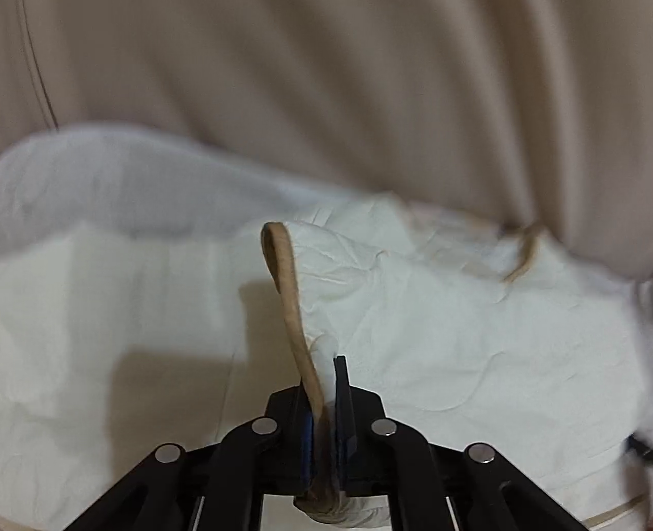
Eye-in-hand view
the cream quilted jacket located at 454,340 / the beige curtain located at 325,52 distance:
230 mm
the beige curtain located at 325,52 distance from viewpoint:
194 mm
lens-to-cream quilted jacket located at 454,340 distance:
210 mm
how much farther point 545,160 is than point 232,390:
70 mm
